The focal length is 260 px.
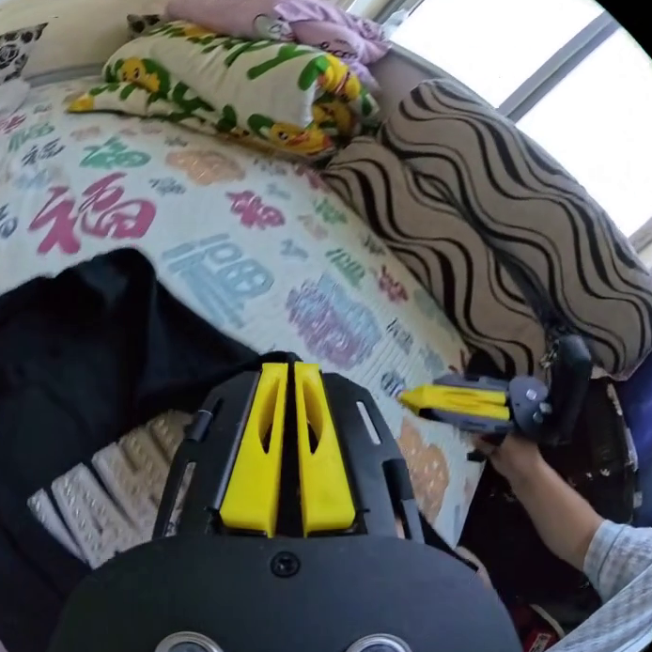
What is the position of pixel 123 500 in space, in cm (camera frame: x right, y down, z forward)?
(-20.8, 17.7, 17.9)

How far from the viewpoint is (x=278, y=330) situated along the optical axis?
409mm

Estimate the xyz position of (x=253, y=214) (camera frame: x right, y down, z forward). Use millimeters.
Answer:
(-153, -248, 541)

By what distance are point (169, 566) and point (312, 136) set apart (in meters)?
0.975

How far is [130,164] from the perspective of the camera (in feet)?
1.403

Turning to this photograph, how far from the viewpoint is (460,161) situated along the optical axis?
0.666 meters

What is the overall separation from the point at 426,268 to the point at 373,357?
0.435 m

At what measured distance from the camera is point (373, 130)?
82.3cm

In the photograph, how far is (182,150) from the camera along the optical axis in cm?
55.1

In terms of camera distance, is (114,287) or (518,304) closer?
(114,287)

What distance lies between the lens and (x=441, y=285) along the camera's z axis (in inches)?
30.80

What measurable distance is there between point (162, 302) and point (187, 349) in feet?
0.253

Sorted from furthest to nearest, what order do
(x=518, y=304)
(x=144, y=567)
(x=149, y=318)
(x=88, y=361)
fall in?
1. (x=518, y=304)
2. (x=149, y=318)
3. (x=88, y=361)
4. (x=144, y=567)

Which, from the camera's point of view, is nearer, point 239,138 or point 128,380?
point 128,380

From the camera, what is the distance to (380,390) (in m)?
0.469

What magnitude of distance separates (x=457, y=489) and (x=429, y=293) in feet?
1.888

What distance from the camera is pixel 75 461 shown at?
0.168 m

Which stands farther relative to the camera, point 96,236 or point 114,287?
point 96,236

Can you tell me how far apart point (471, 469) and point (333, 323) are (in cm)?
47.7

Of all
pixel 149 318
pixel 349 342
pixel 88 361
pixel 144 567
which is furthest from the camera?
pixel 349 342

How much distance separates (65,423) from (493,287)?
979 millimetres

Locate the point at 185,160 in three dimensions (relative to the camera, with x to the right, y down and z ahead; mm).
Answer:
(-334, -430, 534)

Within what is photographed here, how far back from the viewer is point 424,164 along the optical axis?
0.731m
